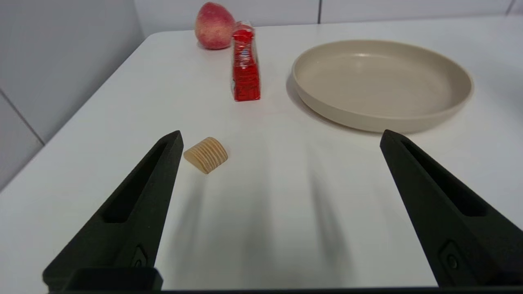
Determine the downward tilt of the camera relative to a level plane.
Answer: 41°
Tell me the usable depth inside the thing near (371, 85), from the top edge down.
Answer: 2.7 centimeters
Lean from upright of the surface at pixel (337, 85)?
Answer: 88°
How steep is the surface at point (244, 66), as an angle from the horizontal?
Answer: 89°
